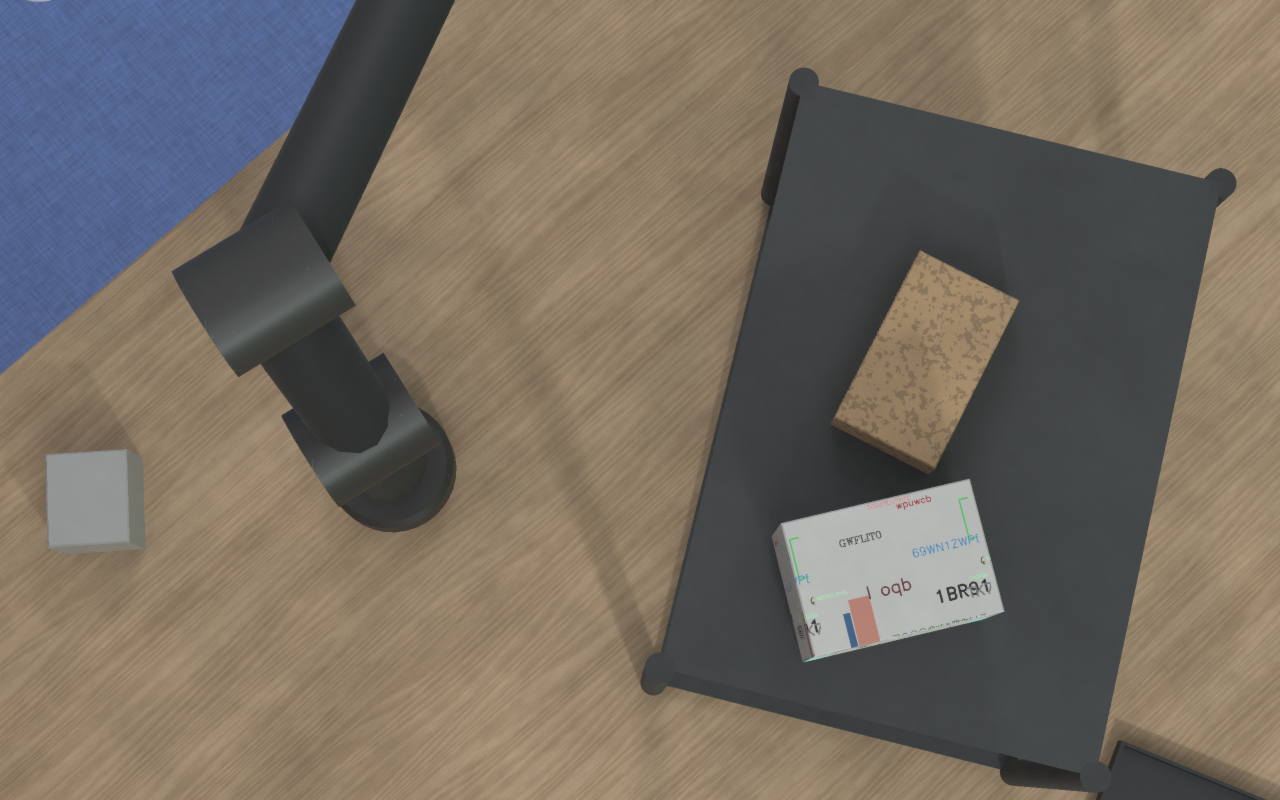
Prompt: Looking from the camera, how much further away is the spot at pixel (875, 729) than the box seen at (925, 362)?
Response: Approximately 0.24 m

Prompt: What distance is the spot at pixel (1109, 470) from the camera at?
Response: Approximately 1.21 m

Prompt: I want to know how far the block seen at (95, 501) is from the camera.
Response: Approximately 1.41 m

Prompt: Nearer to camera: the spot at pixel (881, 738), or the spot at pixel (1093, 641)?
Response: The spot at pixel (1093, 641)

